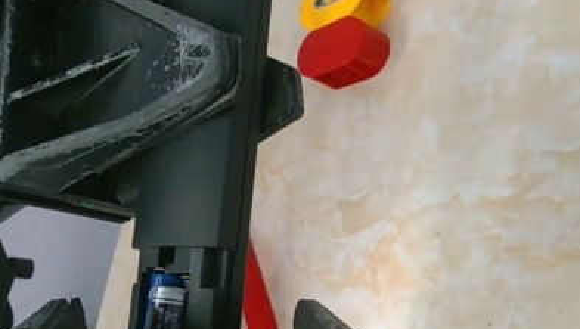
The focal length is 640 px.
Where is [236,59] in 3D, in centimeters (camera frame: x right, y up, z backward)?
(-1.2, 2.3, -14.4)

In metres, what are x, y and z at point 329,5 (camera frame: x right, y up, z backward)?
(0.027, 0.118, -0.498)

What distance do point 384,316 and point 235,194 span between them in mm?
315

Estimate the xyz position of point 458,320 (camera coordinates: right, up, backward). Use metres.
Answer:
(0.101, -0.096, -0.401)

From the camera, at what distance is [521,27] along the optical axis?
16.59 inches

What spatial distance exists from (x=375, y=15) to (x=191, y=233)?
0.379 meters

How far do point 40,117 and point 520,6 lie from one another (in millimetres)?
334

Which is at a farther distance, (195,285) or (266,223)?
(266,223)

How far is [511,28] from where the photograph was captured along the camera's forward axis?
0.425m

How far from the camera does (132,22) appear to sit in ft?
0.540

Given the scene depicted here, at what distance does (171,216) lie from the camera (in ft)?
0.507

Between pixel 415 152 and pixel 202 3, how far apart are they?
31.1 centimetres

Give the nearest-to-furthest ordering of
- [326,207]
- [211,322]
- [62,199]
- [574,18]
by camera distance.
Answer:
[211,322] → [62,199] → [574,18] → [326,207]

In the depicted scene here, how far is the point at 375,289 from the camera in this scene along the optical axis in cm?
44.8

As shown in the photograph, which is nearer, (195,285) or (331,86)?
(195,285)

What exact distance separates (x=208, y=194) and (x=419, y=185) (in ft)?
1.031

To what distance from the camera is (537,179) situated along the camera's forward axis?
39.0 cm

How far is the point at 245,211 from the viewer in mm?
147

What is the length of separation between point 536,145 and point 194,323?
0.303 meters

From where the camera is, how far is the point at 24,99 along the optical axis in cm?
17.7

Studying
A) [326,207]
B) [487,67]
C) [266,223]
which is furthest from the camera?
[266,223]

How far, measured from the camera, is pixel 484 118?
1.389 feet

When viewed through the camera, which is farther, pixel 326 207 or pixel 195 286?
pixel 326 207
